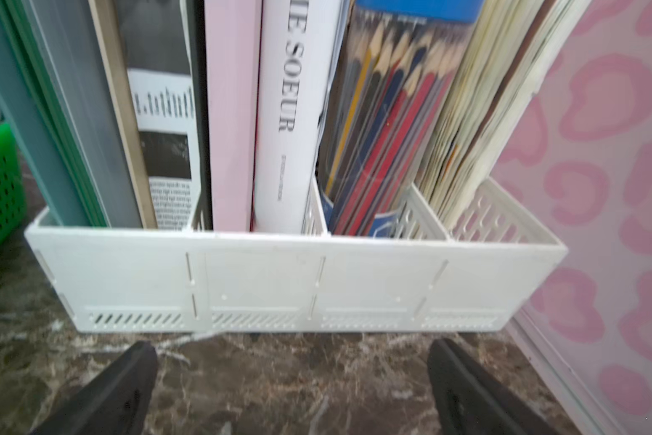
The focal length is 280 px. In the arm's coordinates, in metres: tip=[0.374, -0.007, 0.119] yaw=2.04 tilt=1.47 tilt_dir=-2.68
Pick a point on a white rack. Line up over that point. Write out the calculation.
White rack: at (282, 278)
Where the gripper would land: below the picture
Gap right in the picture: about -0.001 m
Gap up in the picture: about 0.073 m
Picture right, in the arm's axes = (cos(yaw), sin(yaw)) = (cos(2.04), sin(2.04)) = (-0.452, 0.892)
Picture up, in the arm's axes = (-sin(yaw), cos(yaw)) = (-0.892, -0.452)
Move = gap right * picture right + gap up * picture up = -0.001 * (-0.452, 0.892) + 0.073 * (-0.892, -0.452) = (-0.065, -0.034) m
Target = tip + move = (0.374, -0.007) + (-0.065, -0.034) = (0.309, -0.041) m
Distance to move = sqrt((-0.065)^2 + (-0.034)^2) = 0.073 m
Already lined up (within 0.02 m)? 0.073 >= 0.02, so no
